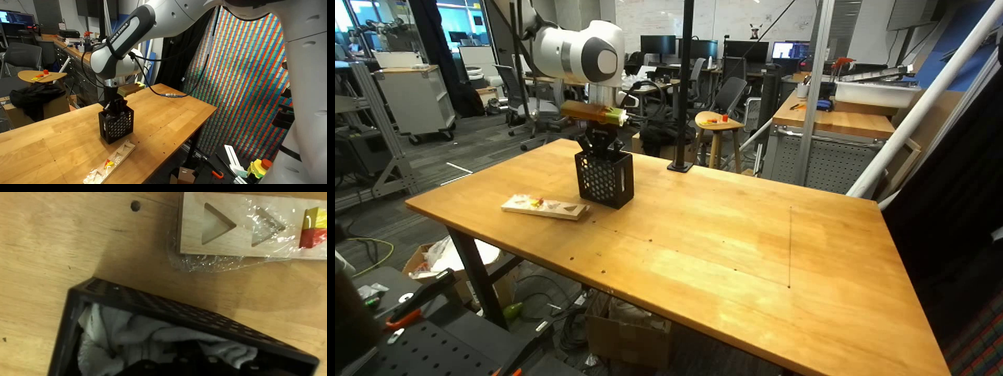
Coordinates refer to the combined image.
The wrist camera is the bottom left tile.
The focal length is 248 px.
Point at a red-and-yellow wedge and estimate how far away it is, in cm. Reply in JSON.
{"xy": [319, 228], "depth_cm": 22.2}
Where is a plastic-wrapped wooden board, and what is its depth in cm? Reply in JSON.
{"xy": [245, 244], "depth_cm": 23.0}
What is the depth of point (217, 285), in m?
0.254
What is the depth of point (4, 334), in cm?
24.2
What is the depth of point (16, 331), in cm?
24.2
